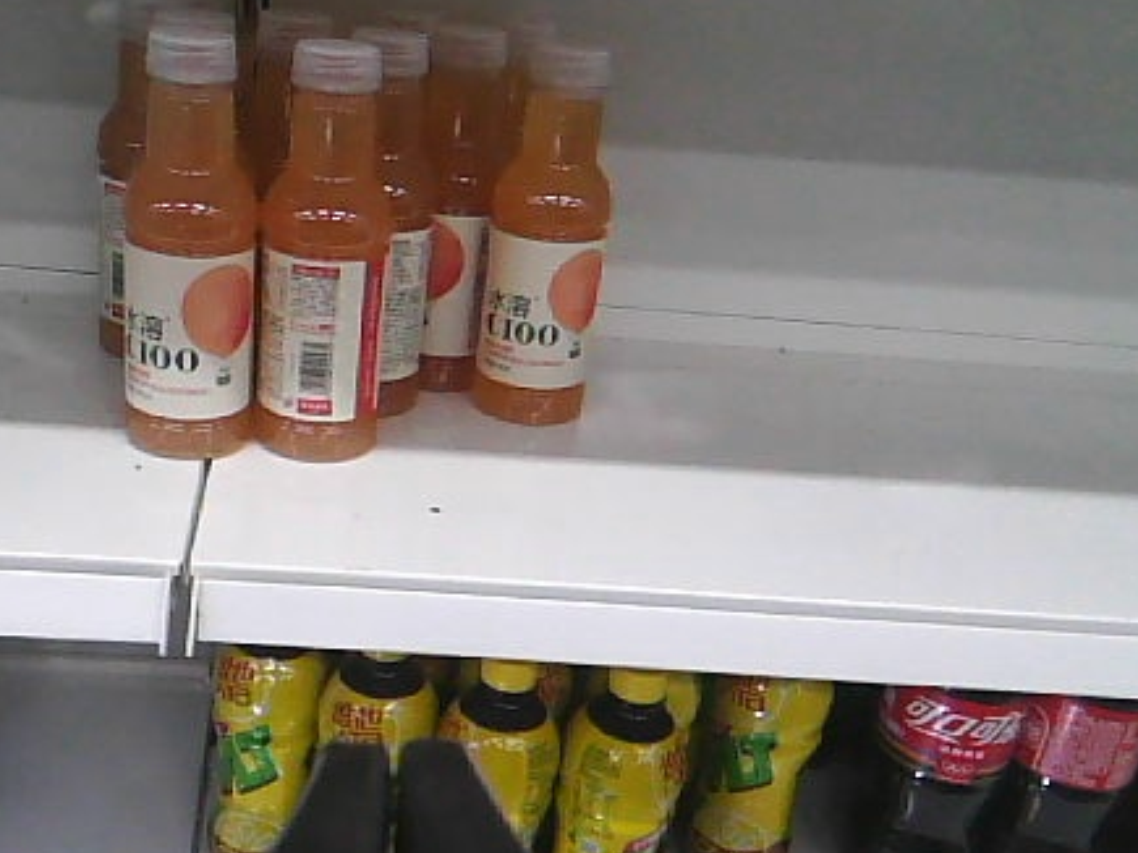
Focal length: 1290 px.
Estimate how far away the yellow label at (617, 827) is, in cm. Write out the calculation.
True size ≈ 5.6 cm
Opposite edges: (558, 814), (660, 837)
Size in pixels = √((660 − 558)² + (837 − 814)²) = 105 px
Distance from the camera = focal length × true size ÷ size in pixels = 1290 × 5.6 ÷ 105 = 68.8 cm
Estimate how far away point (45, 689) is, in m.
0.954
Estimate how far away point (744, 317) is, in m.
0.867
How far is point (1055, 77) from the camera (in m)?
0.800
